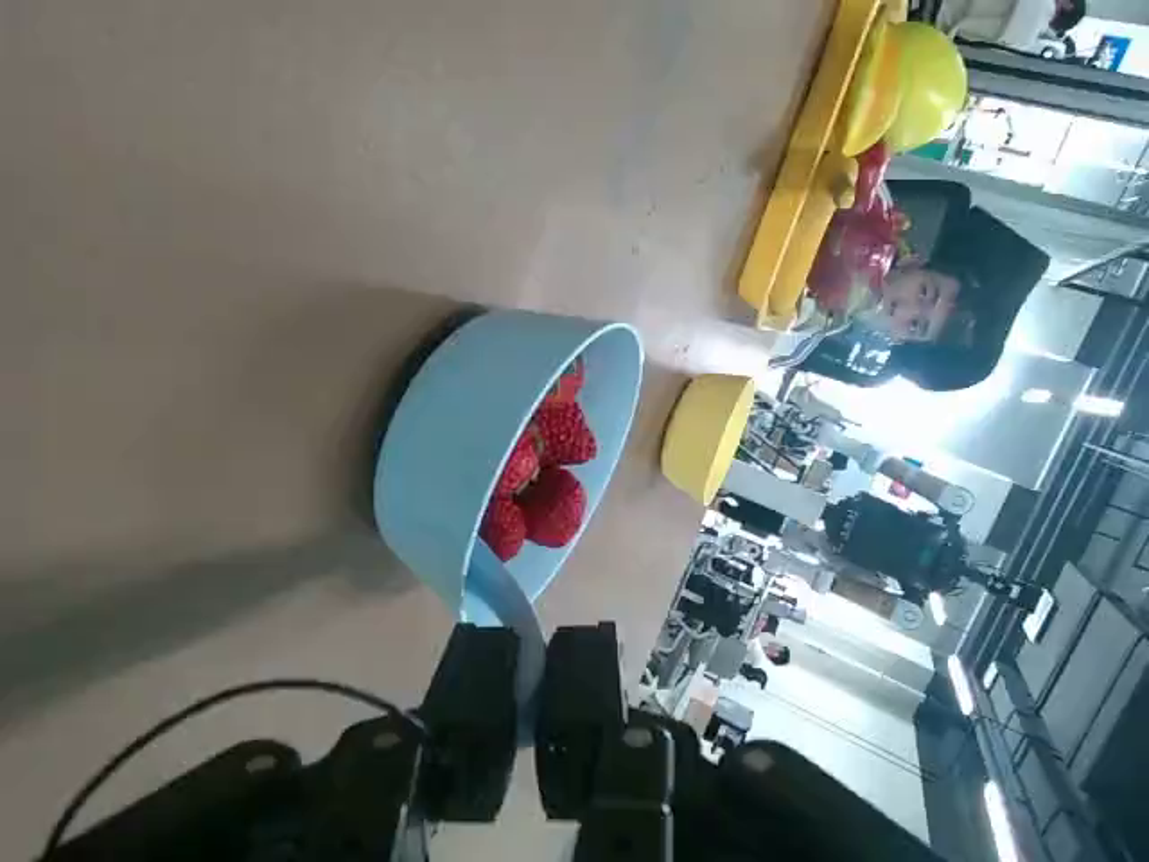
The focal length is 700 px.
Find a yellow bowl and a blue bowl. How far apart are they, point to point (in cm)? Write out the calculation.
Yellow bowl: pixel (711, 412), depth ≈ 55.3 cm
Blue bowl: pixel (460, 417), depth ≈ 19.7 cm
Gap across the image ≈ 13.9 cm
Depth gap = 55.3 − 19.7 = 35.6 cm
Distance = √(gap across the image² + depth gap²) = √(13.9² + 35.6²) = 38.2 cm
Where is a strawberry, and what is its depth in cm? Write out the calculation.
Pixel: (552, 501)
Edge pixels: (528, 538), (577, 480)
Size in pixels = √((577 − 528)² + (538 − 480)²) = 76 px
Actual size ≈ 2.9 cm
Distance = focal length × actual size ÷ size in pixels = 700 × 2.9 ÷ 76 = 26.7 cm
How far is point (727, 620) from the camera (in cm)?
566.8
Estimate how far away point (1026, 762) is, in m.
5.41
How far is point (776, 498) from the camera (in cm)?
257.4
